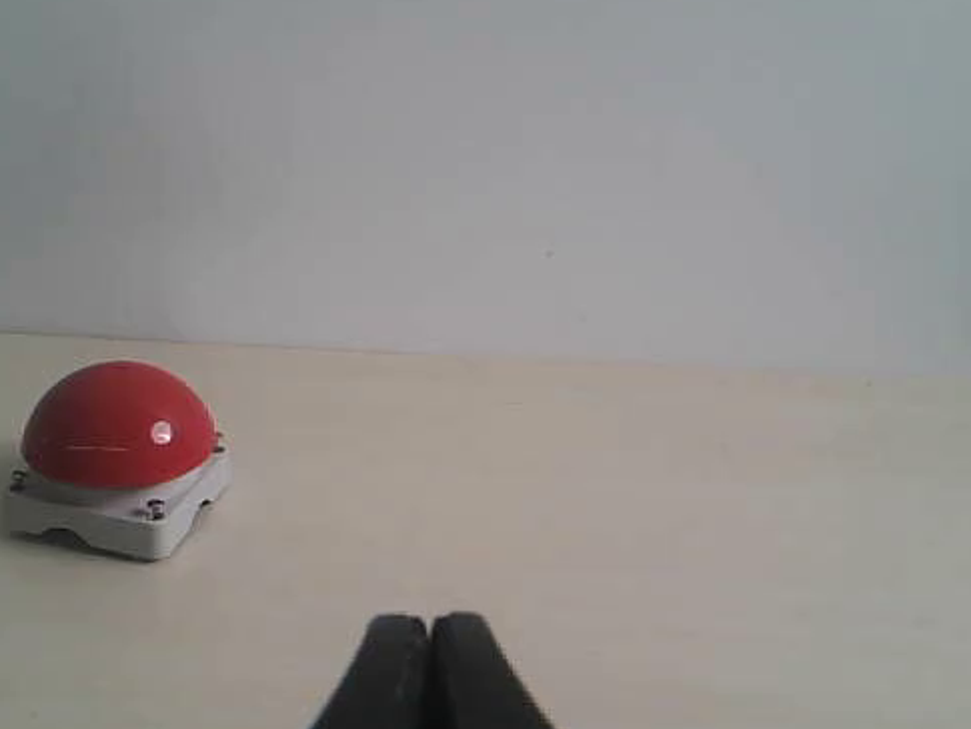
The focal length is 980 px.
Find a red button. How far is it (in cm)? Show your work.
Position in the image: (121, 421)
Endpoints: (29, 424), (215, 424)
Apparent span = 215 - 29 = 186 px
Physical span ≈ 8.6 cm
Depth = focal length · physical span / apparent span = 980 · 8.6 / 186 = 45.3 cm
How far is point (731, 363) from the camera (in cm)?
70.1
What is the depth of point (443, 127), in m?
0.62
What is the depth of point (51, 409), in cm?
46.5
